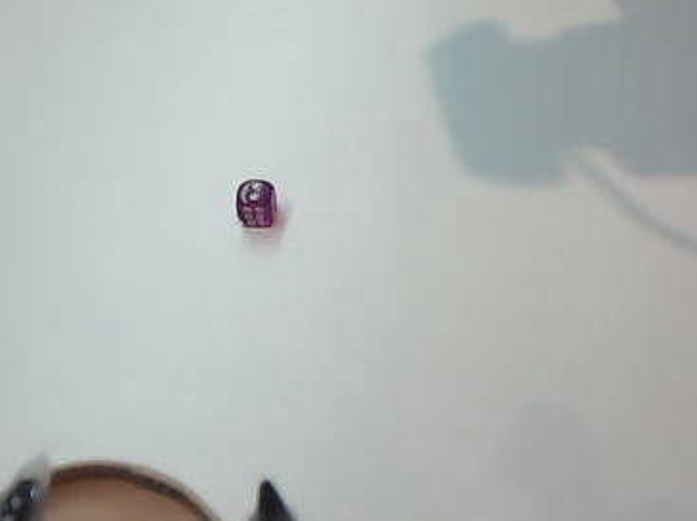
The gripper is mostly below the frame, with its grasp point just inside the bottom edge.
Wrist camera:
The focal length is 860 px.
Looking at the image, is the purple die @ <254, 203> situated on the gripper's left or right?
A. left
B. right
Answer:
B
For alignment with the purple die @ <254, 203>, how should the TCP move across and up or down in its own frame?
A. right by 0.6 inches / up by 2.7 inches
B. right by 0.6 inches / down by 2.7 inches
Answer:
B
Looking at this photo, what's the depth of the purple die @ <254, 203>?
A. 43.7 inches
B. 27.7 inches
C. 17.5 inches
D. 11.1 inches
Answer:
D
